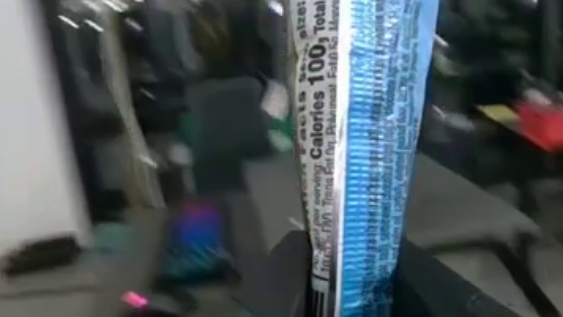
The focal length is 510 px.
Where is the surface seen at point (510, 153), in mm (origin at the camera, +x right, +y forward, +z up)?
(1034, 2285, 21)

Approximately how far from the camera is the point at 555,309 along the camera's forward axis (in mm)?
2203

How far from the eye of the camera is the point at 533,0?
3031 millimetres

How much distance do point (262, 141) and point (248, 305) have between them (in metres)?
2.975

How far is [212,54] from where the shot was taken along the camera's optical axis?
336.6cm

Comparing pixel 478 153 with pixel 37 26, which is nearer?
pixel 478 153

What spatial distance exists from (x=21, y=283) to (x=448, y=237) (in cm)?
285.5

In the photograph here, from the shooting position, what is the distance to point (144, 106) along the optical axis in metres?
3.426

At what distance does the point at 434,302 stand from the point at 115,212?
3.721m

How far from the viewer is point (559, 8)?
3030mm

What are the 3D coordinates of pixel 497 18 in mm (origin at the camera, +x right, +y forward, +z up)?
(1315, 3079, 853)

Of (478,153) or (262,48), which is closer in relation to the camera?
(478,153)

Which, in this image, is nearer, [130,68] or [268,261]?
[268,261]

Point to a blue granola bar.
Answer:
(363, 82)

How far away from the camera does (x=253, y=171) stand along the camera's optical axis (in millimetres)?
1345

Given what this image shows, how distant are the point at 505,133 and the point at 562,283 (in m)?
0.789

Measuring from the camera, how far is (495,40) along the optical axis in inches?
121.59

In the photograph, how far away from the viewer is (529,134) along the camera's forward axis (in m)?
2.074
